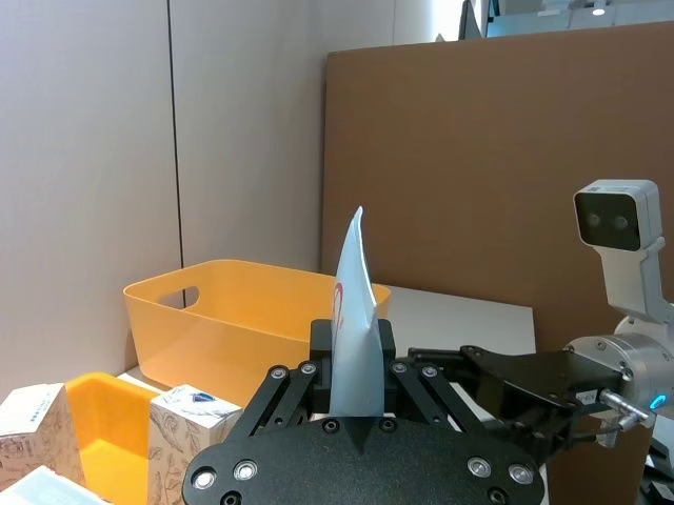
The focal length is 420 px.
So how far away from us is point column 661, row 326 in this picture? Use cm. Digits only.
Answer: 30.0
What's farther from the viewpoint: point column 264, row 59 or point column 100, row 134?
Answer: point column 264, row 59
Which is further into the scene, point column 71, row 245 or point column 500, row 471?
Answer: point column 71, row 245
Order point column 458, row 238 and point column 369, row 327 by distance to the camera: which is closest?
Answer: point column 369, row 327
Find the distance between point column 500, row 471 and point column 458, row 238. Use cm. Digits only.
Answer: 77.2
